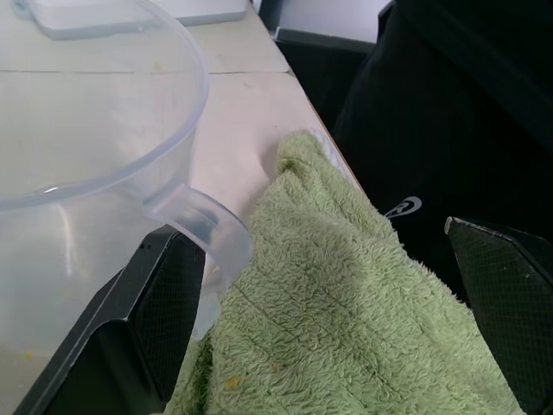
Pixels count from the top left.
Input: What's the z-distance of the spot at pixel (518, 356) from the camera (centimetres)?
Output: In this image, the depth of the spot at pixel (518, 356) is roughly 7.0 cm.
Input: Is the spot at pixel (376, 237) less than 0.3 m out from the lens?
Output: Yep.
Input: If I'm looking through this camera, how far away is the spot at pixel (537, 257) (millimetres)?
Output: Looking through the camera, the spot at pixel (537, 257) is about 68 mm away.
